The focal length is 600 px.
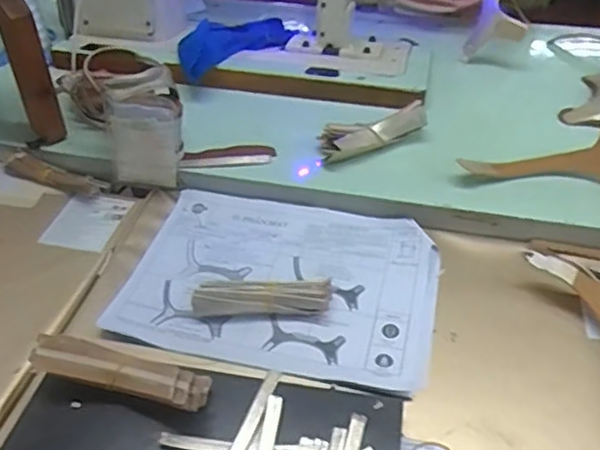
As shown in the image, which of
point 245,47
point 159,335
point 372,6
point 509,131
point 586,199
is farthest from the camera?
point 372,6

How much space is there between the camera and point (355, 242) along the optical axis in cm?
64.3

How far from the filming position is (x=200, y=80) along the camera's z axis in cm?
81.6

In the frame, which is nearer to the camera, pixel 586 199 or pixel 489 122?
pixel 586 199

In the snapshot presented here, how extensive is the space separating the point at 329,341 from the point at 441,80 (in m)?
0.463

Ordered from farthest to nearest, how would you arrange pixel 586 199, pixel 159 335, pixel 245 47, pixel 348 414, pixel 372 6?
pixel 372 6 → pixel 245 47 → pixel 586 199 → pixel 159 335 → pixel 348 414

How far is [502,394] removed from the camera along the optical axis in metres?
0.510

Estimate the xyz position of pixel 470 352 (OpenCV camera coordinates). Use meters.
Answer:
(0.156, 0.117, 0.544)

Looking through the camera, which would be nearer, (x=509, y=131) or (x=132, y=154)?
(x=132, y=154)

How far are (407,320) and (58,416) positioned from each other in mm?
315

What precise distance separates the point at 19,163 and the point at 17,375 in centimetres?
30.5

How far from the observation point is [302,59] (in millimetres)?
874

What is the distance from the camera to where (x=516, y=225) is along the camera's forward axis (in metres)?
0.640

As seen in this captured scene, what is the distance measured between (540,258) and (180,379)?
0.361m

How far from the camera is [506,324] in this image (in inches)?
22.42

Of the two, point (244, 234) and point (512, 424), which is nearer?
point (512, 424)

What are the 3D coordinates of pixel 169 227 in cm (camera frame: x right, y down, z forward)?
(-14.6, 0.3, 67.1)

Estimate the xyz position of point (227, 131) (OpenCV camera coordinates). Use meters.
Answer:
(-0.096, -0.124, 0.786)

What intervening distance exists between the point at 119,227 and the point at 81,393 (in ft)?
0.756

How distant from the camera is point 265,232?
2.167 feet

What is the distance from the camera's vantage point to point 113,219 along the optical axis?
679 mm

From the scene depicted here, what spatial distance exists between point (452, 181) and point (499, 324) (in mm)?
181

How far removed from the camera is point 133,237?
66.2cm
